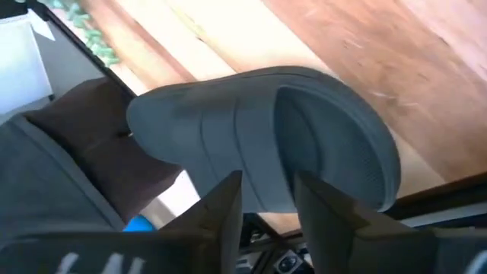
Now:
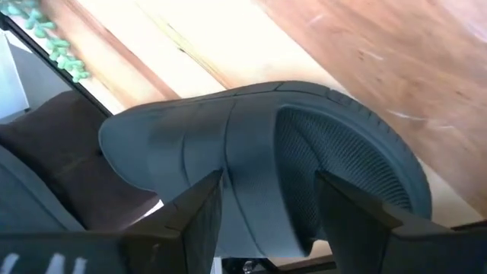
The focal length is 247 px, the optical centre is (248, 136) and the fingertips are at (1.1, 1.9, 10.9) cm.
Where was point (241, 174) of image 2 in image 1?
[248, 145]
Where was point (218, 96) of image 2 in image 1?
[229, 78]
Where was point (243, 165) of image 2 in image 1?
[249, 138]
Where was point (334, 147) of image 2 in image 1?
[325, 123]
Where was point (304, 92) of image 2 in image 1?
[300, 75]
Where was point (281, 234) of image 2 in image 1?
[278, 192]
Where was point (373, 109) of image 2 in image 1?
[355, 90]
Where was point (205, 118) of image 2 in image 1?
[218, 97]
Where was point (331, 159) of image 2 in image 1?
[322, 134]
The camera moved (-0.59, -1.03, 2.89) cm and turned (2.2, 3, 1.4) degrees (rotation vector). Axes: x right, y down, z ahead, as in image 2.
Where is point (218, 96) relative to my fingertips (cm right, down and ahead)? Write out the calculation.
In image 1: (229, 78)
Lens distortion: small
With the camera's turn undone = (229, 78) rotated by (-2.2, -3, -1.4) degrees = (215, 88)
Disparity in y = 88 − 96 = -8 px, too small to triangulate
Estimated depth ≈ 15.8 cm
Right of the camera = (x − centre x) × depth ÷ focal length = (218 − 248) × 15.8 ÷ 247 = -1.9 cm
Down from the camera = (y − centre y) × depth ÷ focal length = (96 − 136) × 15.8 ÷ 247 = -2.6 cm
From the fingertips = (right, down, depth) − fingertips = (-1.9, -2.6, 15.8) − (1.1, 1.9, 10.9) = (-3.0, -4.5, 4.9) cm
Between the fingers? no
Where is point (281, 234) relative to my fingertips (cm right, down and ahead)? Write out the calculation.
In image 1: (278, 192)
Lens distortion: small
With the camera's turn undone = (278, 192) rotated by (-2.2, -3, -1.4) degrees = (267, 201)
Disparity in y = 201 − 234 = -33 px
Pixels from centre = 201 − 136 = 65 px
Depth = (focal length × move down − pixels from centre × move ahead) ÷ disparity = (247 × (-1.03) − 65 × 2.89) ÷ (-33) = (-254.41 − 187.85) ÷ (-33) = -442.26 ÷ (-33) = 13.4 cm
Right of the camera = (x − centre x) × depth ÷ focal length = (281 − 248) × 13.4 ÷ 247 = 1.8 cm
Down from the camera = (y − centre y) × depth ÷ focal length = (234 − 136) × 13.4 ÷ 247 = 5.3 cm
From the fingertips = (right, down, depth) − fingertips = (1.8, 5.3, 13.4) − (1.1, 1.9, 10.9) = (0.7, 3.4, 2.5) cm
Between the fingers? no
